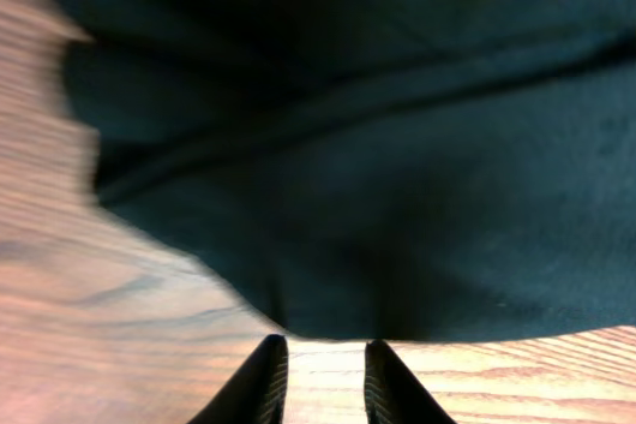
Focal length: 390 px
Measure how far the dark fabric at (421, 162) is from the gripper's fingertips. Measure in cm.
5.2

